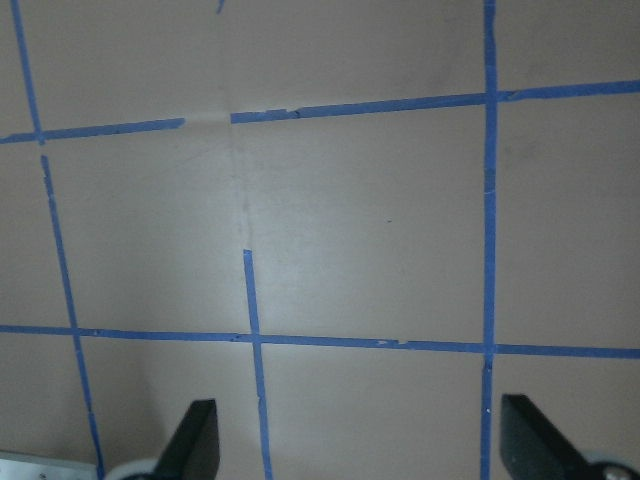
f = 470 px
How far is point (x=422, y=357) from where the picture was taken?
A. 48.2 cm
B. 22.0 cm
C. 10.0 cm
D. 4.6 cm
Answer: A
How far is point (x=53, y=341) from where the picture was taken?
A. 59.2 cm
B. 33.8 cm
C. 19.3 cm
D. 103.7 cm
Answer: A
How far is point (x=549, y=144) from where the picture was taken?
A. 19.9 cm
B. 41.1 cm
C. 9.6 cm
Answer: B
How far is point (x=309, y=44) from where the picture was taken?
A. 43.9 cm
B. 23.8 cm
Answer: A
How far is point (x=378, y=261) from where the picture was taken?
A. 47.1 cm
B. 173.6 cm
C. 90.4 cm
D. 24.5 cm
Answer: A
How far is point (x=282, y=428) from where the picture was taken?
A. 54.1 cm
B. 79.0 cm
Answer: A
